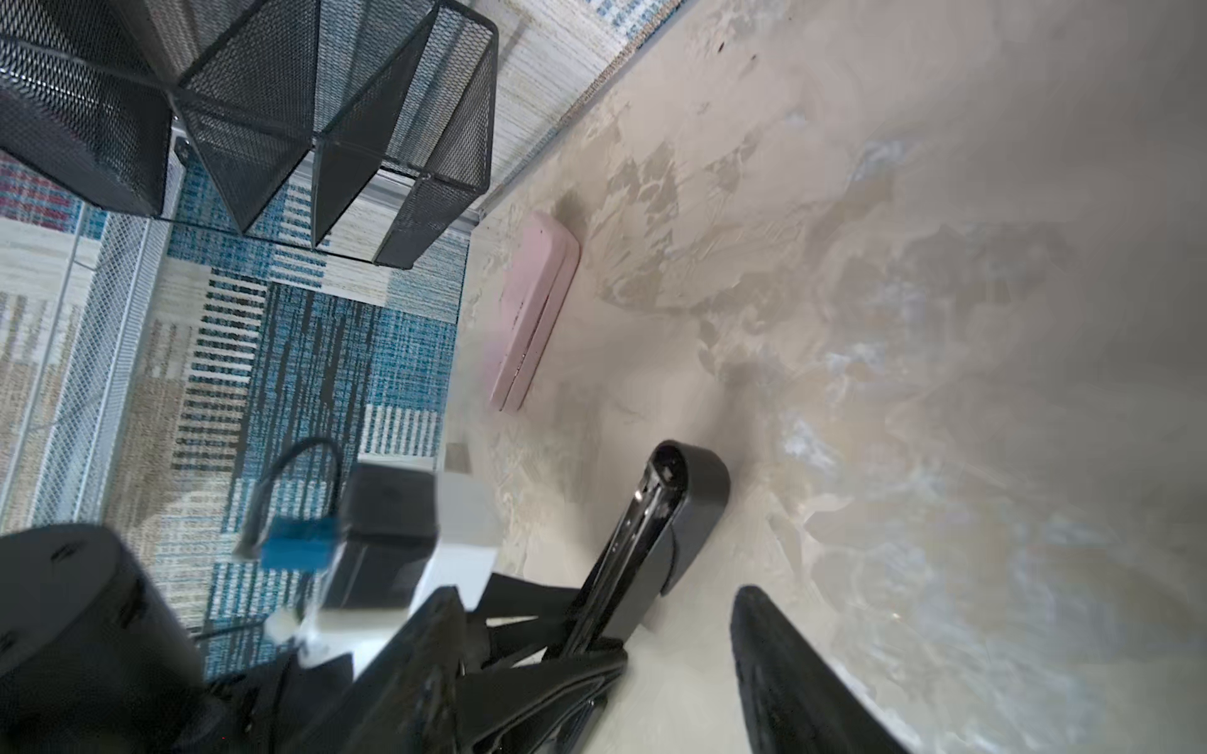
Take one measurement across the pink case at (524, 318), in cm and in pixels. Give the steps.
Actual size ≈ 16.0 cm
Edges: (493, 407), (558, 223)
Apparent size = √((558 − 493)² + (407 − 223)²) = 195 px
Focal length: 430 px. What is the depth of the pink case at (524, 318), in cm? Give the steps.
Distance from the camera = focal length × actual size ÷ apparent size = 430 × 16.0 ÷ 195 = 35.3 cm
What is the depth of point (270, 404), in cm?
58.4
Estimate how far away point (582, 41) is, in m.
0.35
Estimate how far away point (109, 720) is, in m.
0.12
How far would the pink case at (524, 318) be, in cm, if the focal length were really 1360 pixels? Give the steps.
Distance from the camera = focal length × actual size ÷ apparent size = 1360 × 16.0 ÷ 195 = 111.6 cm
